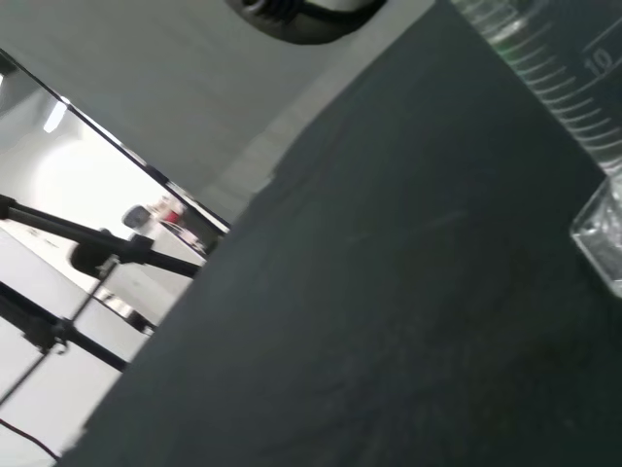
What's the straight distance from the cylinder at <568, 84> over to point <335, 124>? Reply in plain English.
The segment joining the cylinder at <568, 84> and point <335, 124> has a length of 582mm.
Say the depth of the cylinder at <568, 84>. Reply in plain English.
The cylinder at <568, 84> lies at roughly 121mm from the camera.
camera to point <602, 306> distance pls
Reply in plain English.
In camera coordinates, point <602, 306> has a depth of 138mm.
